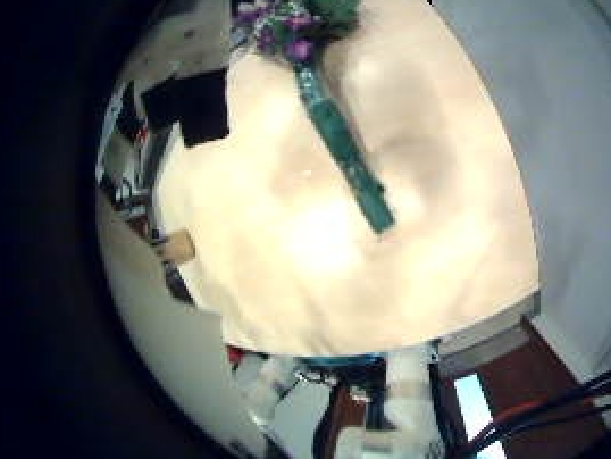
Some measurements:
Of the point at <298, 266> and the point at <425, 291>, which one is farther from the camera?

point at <298, 266>

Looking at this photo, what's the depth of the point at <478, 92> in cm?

11.0

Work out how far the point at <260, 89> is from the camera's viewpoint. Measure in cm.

32.9

